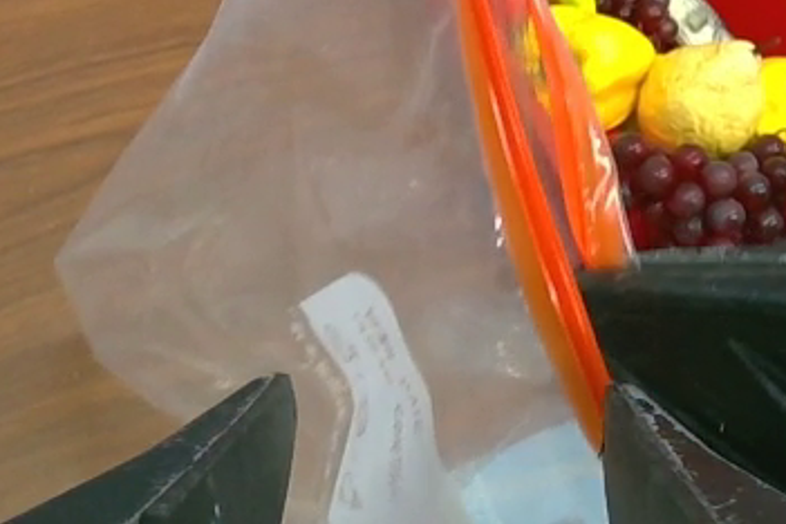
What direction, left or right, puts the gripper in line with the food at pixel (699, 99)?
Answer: Looks like right.
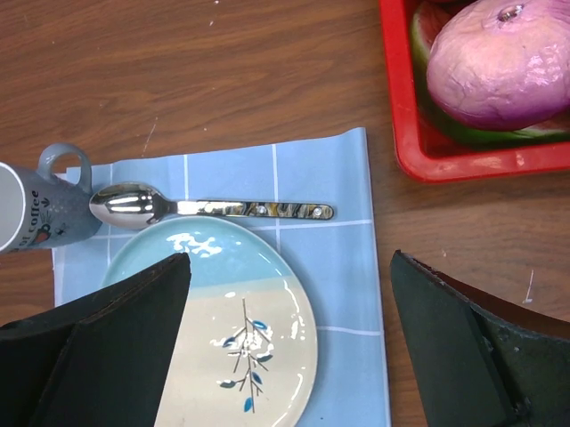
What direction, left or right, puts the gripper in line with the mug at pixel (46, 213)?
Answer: Looks like left.
